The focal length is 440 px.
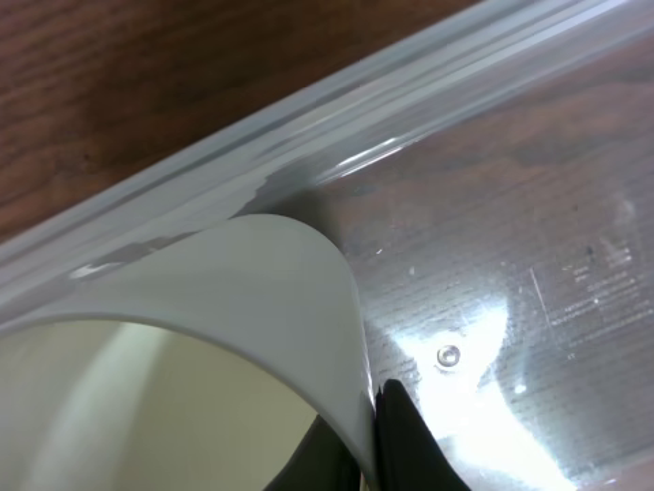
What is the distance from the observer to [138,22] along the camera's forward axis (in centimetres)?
15.3

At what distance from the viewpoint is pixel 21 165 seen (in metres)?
0.165

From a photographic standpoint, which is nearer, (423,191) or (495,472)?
(423,191)

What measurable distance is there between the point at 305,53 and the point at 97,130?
78 mm

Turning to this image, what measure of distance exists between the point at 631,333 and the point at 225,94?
17.7cm

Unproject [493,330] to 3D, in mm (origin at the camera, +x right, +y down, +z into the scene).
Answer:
(65, 33, 166)

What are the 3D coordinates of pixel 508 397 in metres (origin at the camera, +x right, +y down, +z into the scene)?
(0.073, 0.061, 0.172)

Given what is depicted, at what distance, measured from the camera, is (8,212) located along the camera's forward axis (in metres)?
0.169

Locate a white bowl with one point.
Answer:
(196, 300)

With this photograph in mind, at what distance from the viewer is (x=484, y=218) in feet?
0.519

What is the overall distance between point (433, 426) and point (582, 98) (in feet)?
0.446

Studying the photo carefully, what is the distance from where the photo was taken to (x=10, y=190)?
16.7 centimetres

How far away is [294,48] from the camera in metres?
0.151

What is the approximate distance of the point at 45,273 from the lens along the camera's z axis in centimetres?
17.2

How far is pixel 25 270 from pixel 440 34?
0.172 meters

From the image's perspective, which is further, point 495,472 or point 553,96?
point 495,472

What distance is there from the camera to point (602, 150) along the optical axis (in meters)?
0.150
